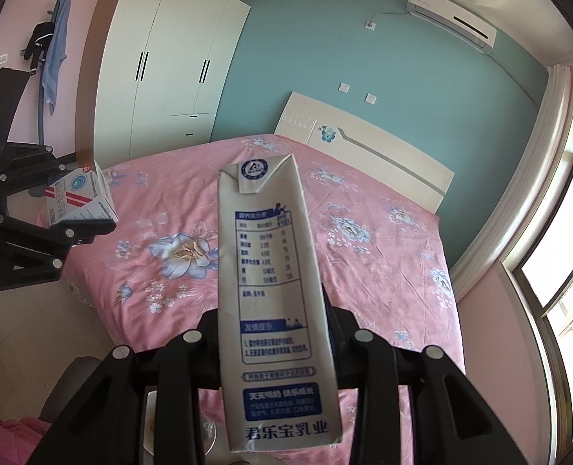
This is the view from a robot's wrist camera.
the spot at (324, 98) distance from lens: 207 centimeters.
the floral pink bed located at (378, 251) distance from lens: 110 centimeters.
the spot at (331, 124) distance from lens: 209 centimeters.
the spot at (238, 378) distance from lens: 6 centimeters.
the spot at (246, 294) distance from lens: 8 centimeters.
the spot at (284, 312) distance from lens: 7 centimeters.
